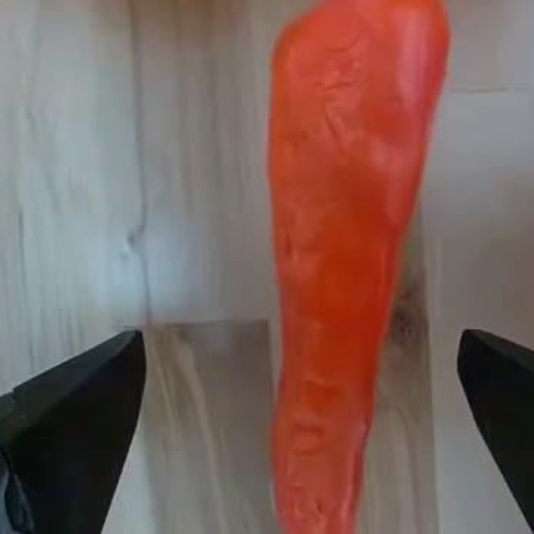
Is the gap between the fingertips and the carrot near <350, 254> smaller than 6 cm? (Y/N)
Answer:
Y
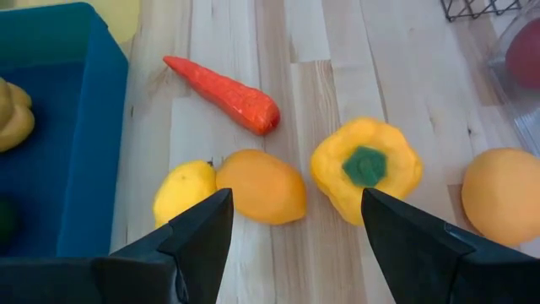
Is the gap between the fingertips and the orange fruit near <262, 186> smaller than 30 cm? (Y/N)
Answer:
Y
